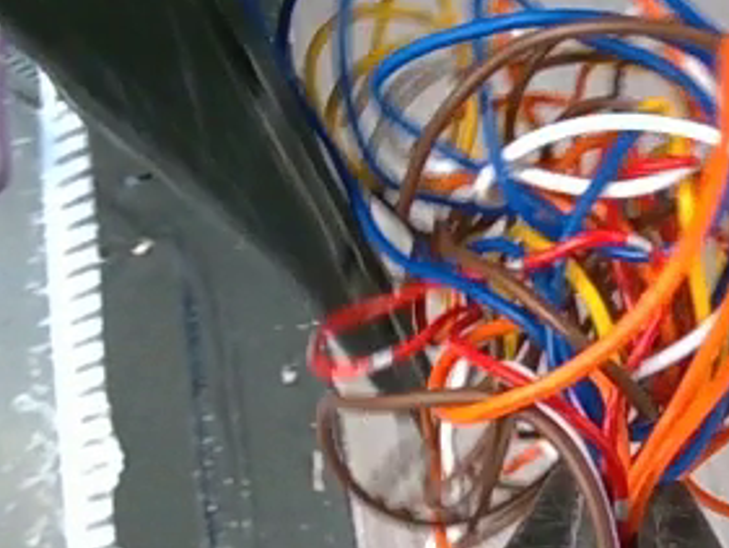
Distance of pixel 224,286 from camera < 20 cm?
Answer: no
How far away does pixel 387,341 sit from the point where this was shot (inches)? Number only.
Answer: 6.5
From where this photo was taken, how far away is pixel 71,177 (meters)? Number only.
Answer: 0.542
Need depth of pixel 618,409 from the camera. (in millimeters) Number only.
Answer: 129
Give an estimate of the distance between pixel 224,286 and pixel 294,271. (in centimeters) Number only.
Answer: 33.0
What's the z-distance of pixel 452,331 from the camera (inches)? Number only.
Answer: 6.0
